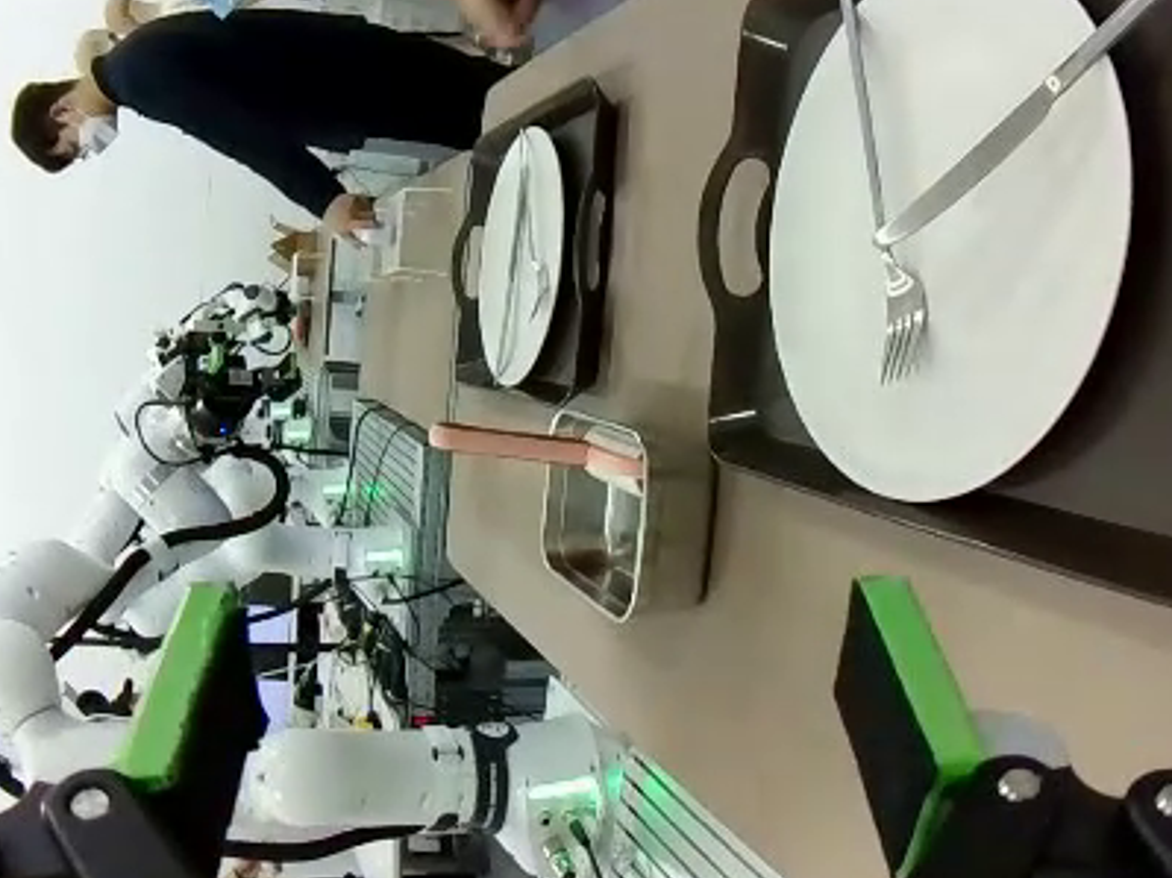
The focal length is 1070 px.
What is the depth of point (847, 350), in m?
0.534
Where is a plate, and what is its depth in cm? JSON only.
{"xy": [503, 283], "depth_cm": 115.2}
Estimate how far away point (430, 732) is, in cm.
112.3
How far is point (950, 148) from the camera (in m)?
0.470
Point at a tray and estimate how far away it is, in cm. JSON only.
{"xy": [1149, 494], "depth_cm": 35.9}
